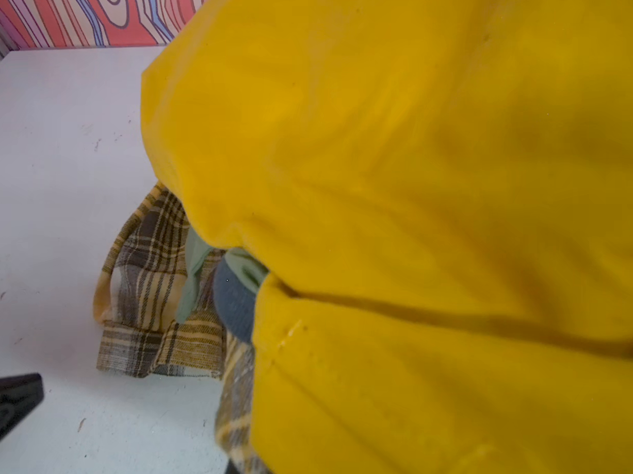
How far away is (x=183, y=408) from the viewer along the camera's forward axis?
0.24m

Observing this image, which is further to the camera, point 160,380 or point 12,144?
point 12,144

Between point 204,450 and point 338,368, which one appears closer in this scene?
point 338,368

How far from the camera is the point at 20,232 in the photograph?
33.7cm

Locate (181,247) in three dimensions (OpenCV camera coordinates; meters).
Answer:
(-0.126, 0.009, 0.305)

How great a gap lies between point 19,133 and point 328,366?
0.58 meters

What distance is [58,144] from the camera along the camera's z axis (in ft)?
1.36

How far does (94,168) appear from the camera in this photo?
1.265 ft

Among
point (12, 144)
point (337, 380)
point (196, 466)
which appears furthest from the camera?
point (12, 144)

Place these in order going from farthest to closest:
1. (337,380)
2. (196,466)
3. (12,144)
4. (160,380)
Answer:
1. (12,144)
2. (160,380)
3. (196,466)
4. (337,380)

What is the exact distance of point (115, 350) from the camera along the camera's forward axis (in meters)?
0.26

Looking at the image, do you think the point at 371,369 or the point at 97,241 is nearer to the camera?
the point at 371,369

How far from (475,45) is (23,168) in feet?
1.69

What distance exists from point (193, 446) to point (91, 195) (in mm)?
285

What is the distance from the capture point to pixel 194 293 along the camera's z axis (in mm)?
253

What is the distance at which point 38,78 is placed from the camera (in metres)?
0.51

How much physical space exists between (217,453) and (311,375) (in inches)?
8.32

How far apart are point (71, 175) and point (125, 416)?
0.946 feet

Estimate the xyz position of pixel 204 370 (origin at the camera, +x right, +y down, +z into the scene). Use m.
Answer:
(-0.087, 0.096, 0.253)

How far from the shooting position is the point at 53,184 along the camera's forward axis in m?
0.38

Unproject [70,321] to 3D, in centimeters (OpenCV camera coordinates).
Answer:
(-22.4, 7.3, 28.1)

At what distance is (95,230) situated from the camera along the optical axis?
0.34m

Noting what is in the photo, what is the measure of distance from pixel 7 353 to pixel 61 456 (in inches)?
4.35
